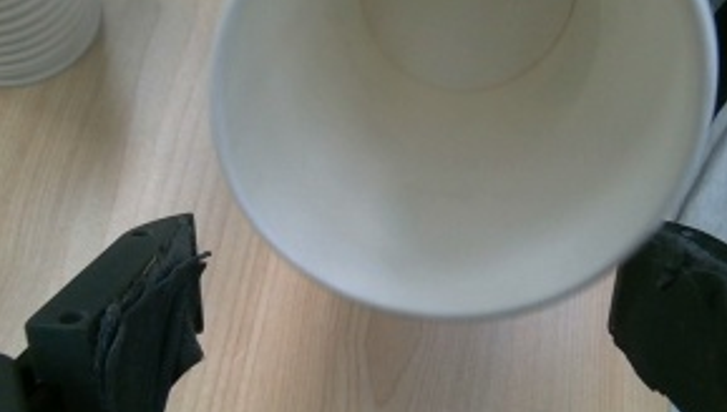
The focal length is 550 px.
**Please compare the spot at pixel (106,320) and the spot at pixel (504,43) and say which is nearer to the camera.**
the spot at pixel (106,320)

**Please compare the spot at pixel (230,390) and the spot at pixel (542,247) and say which is nearer to the camera.**
the spot at pixel (542,247)

**I need the actual distance from the spot at pixel (288,277) to the spot at pixel (504,43), not the on-screen one.**
12.6 cm

**How much distance separates the camera from the spot at pixel (288,277)?**
21.6 cm

**Say the depth of the spot at pixel (227,320).**
20.5 cm

**How much distance separates the camera from the spot at pixel (59,121)?**
21.8 cm

